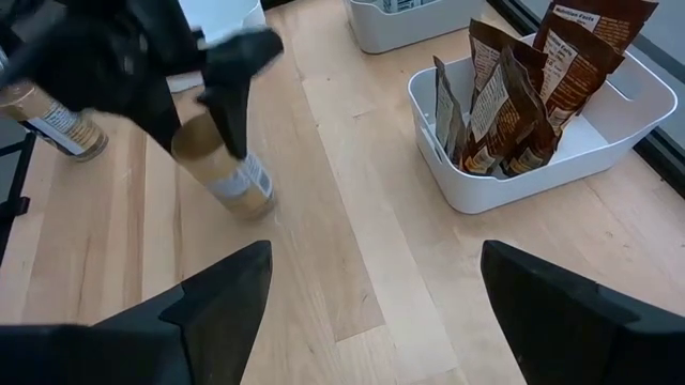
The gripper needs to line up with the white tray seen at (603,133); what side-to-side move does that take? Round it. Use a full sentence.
Measured sideways from the fingers, the position of the white tray seen at (603,133) is 26 centimeters to the right.
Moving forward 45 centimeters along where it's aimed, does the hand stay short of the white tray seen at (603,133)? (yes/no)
No
